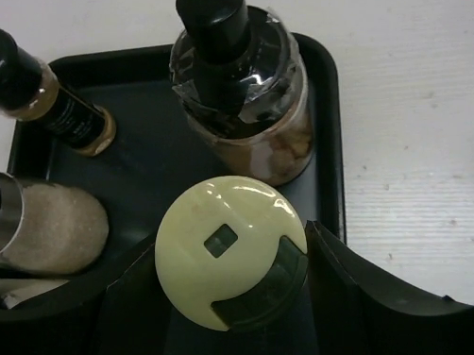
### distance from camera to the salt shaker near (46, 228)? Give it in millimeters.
216mm

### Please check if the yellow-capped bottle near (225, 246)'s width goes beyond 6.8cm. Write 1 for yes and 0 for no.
0

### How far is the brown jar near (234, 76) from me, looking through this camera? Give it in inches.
5.8in

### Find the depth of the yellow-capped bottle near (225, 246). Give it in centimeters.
11.2cm

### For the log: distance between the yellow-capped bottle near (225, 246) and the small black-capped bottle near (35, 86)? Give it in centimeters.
17.1cm

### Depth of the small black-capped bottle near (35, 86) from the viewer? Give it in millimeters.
212mm

